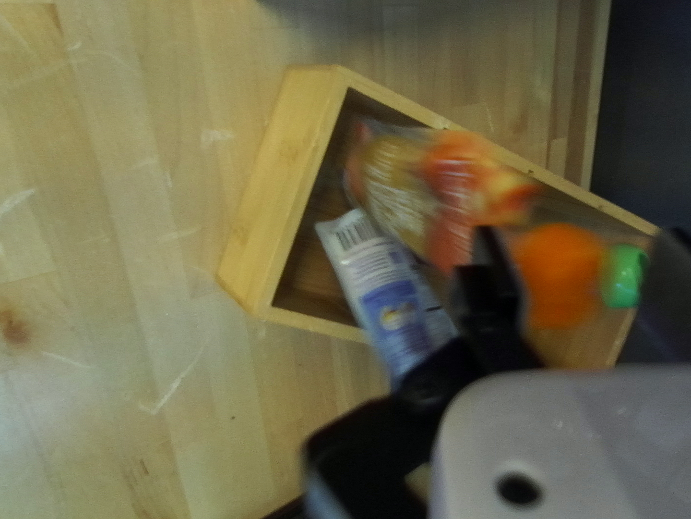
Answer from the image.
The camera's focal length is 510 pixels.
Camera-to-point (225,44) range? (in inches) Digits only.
10.1
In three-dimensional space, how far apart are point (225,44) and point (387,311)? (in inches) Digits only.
6.2
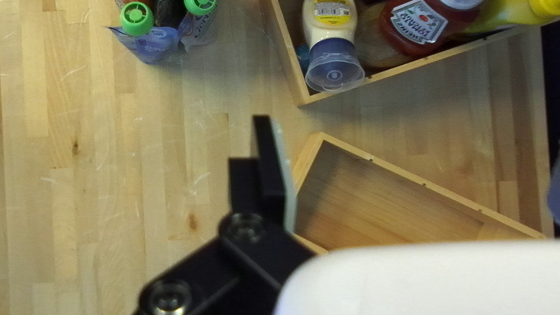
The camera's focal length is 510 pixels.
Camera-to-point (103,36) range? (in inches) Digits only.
23.8
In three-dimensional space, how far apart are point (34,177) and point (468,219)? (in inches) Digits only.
21.5
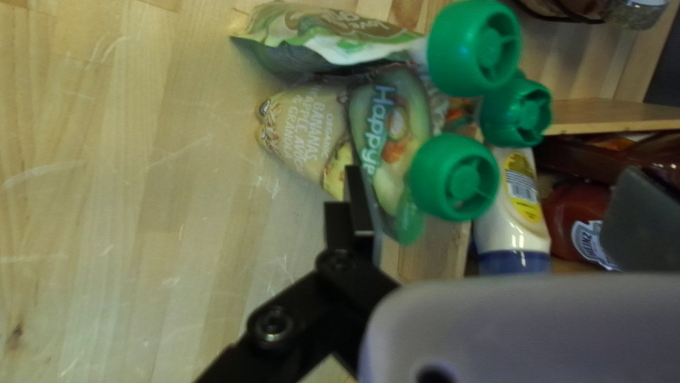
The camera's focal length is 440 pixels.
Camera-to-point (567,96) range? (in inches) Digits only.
18.1
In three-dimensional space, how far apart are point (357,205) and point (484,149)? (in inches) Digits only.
2.5
